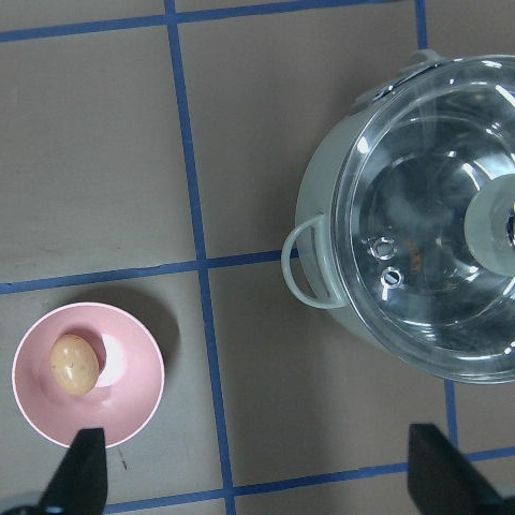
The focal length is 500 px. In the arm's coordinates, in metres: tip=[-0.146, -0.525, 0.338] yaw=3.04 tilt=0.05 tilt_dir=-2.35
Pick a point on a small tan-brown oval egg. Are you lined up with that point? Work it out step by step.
Small tan-brown oval egg: at (74, 362)
Spot straight below the gripper: (215, 295)
Gap right in the picture: about -0.131 m
Gap up in the picture: about -0.055 m
Picture right, in the arm's axes = (cos(yaw), sin(yaw)) = (cos(3.04), sin(3.04)) = (-0.995, 0.101)
Picture up, in the arm's axes = (-sin(yaw), cos(yaw)) = (-0.101, -0.995)
Move = gap right * picture right + gap up * picture up = -0.131 * (-0.995, 0.101) + (-0.055) * (-0.101, -0.995) = (0.136, 0.041) m
Target = tip + move = (-0.146, -0.525) + (0.136, 0.041) = (-0.010, -0.484) m
Length of the move = sqrt(0.136^2 + 0.041^2) = 0.142 m
Lined up (within 0.02 m)? 0.142 >= 0.02, so no
